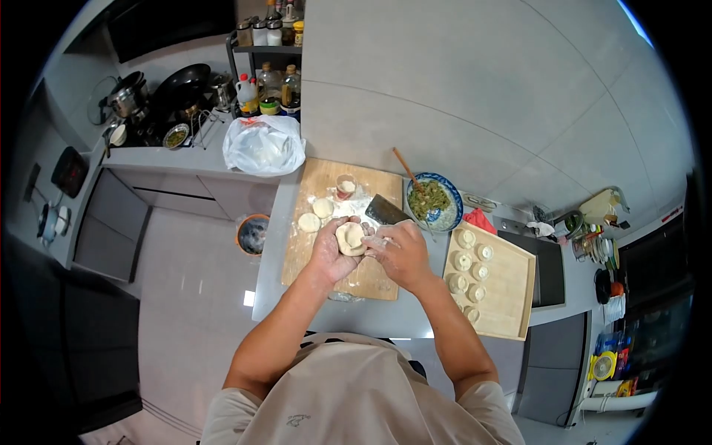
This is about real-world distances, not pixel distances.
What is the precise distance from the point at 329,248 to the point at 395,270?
0.391 feet

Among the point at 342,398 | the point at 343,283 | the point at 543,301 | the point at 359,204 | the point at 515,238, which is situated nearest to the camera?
the point at 342,398

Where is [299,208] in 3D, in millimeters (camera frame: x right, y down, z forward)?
(-181, -54, 726)

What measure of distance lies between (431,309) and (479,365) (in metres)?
0.158

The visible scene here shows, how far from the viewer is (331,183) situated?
0.787m

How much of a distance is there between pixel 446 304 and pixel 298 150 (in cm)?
62.4

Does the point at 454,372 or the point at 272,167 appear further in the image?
the point at 272,167

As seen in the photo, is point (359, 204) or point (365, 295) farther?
point (359, 204)

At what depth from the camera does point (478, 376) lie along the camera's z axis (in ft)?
1.046

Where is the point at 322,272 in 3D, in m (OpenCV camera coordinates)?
(-0.056, 0.082, 0.385)

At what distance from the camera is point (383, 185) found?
82.2 cm

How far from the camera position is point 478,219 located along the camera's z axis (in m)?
0.854

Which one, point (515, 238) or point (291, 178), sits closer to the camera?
point (291, 178)

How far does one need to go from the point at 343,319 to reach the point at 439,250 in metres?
0.412

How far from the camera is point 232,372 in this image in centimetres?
28.7

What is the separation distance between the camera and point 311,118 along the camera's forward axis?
2.081 feet

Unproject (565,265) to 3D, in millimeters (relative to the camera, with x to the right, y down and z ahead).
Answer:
(1293, 248, 927)

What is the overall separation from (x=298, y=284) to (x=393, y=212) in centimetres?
49.0

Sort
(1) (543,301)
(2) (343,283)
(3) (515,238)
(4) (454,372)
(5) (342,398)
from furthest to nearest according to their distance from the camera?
(3) (515,238), (1) (543,301), (2) (343,283), (4) (454,372), (5) (342,398)

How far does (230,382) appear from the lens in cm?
26.9

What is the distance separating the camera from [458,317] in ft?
1.214

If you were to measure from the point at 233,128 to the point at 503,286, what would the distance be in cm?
125.1

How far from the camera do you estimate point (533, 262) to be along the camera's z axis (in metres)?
0.835
